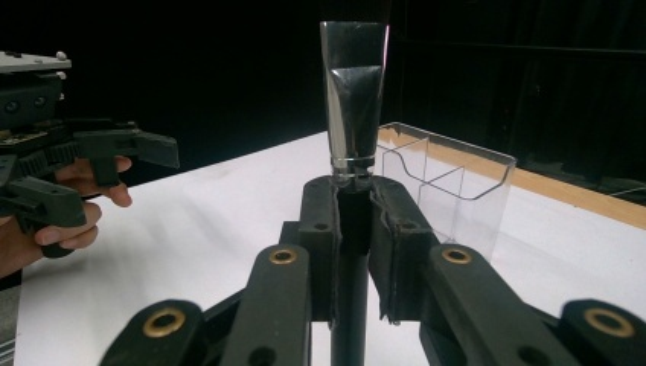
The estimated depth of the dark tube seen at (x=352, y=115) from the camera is 7.8 cm.
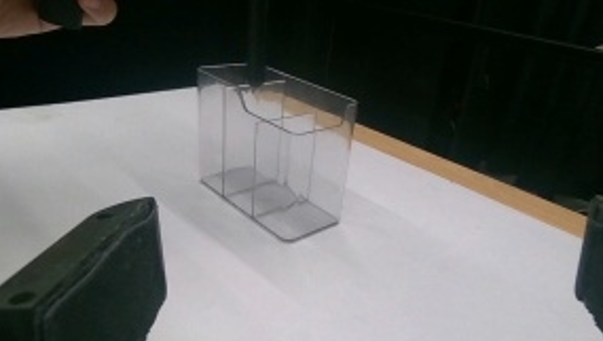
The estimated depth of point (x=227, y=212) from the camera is 37.4 cm.
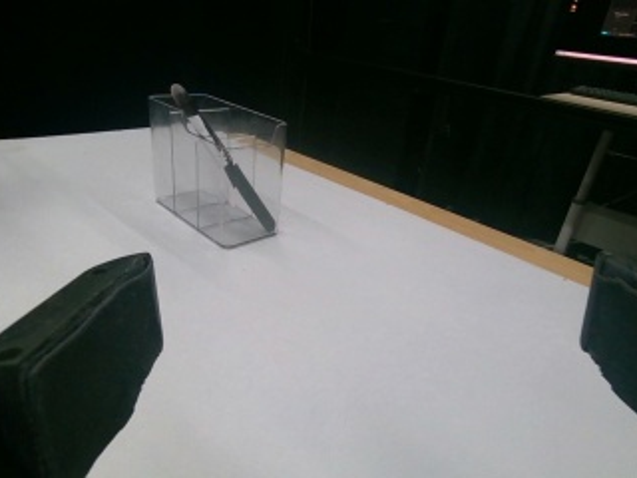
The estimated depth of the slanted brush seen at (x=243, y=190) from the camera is 35.2 cm.
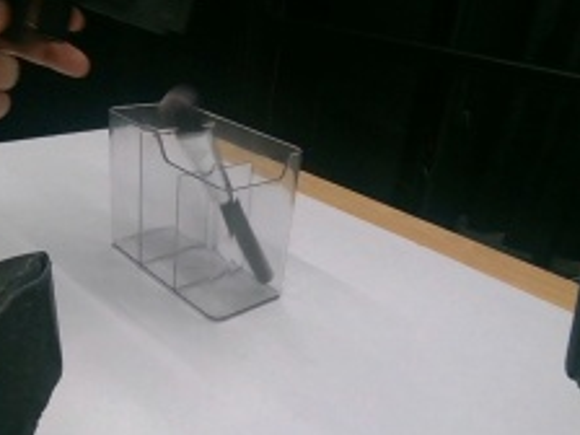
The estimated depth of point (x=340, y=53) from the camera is 172.0 cm.
